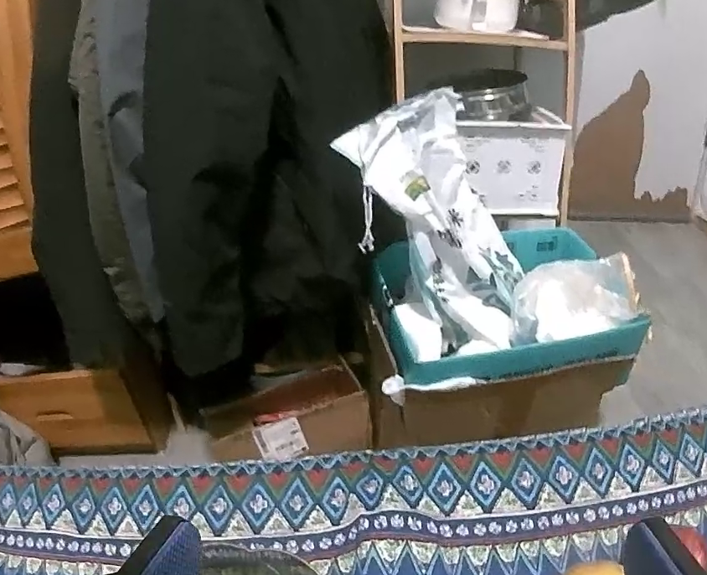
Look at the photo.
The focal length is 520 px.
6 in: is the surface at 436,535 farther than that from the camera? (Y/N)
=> Y
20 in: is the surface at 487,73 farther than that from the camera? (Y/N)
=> Y
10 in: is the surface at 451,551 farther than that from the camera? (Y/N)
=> Y
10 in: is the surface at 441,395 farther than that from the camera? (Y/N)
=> Y
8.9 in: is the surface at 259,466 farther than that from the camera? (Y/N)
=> Y
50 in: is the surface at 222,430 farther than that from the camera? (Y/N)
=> N
